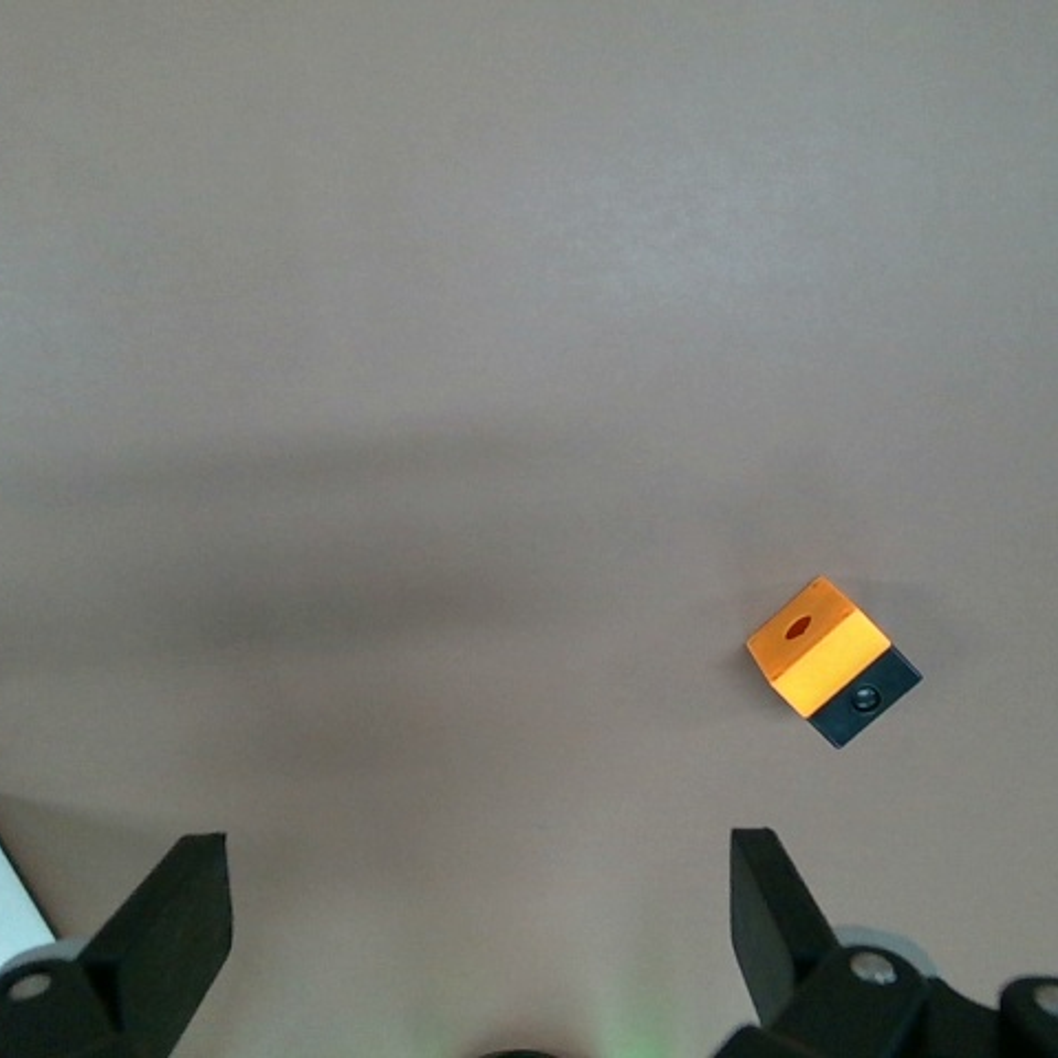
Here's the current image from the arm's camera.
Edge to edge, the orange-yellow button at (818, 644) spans 7.0 cm.
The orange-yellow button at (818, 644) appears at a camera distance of 52.2 cm.
